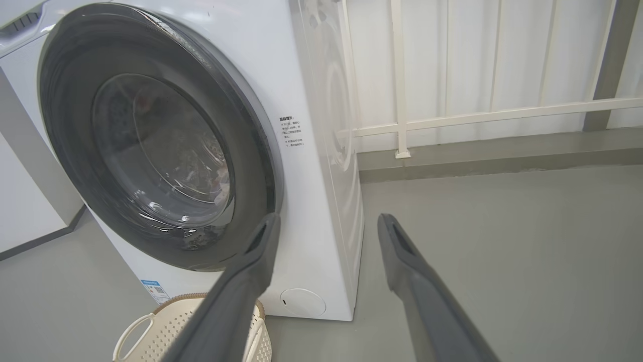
Compute the depth of the point at (179, 53) in camera coordinates. (in inches)
=> approx. 12.3 in
Could you estimate how far the point at (561, 28) is from the camera, in inches?
=> approx. 35.8 in
Quick one: depth of the point at (64, 275), in inches?
=> approx. 37.9 in
